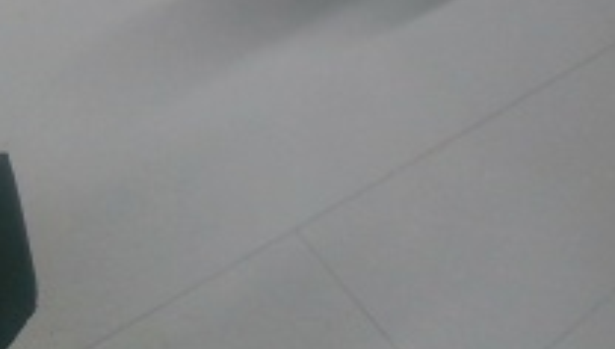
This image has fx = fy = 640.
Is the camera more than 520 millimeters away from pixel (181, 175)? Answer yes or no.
no
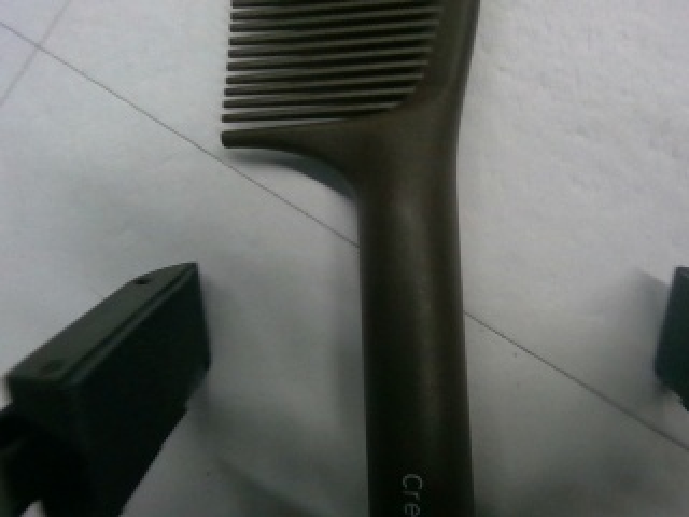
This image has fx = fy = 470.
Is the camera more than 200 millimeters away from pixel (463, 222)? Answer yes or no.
no
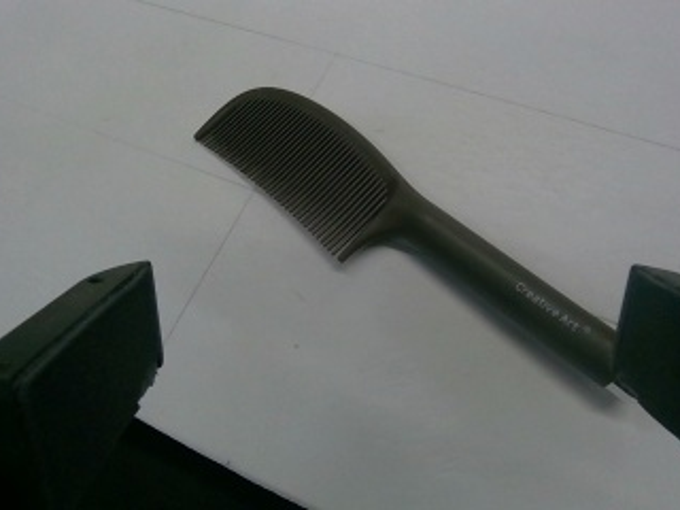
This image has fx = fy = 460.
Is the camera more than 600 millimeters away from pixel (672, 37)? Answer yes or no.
no
